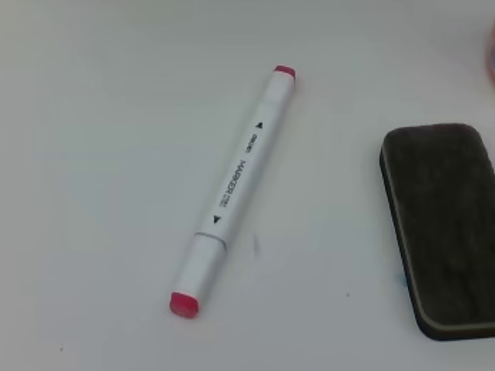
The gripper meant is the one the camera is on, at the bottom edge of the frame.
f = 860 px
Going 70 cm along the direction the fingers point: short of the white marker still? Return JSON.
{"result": false}
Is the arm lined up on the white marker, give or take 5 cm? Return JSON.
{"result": false}
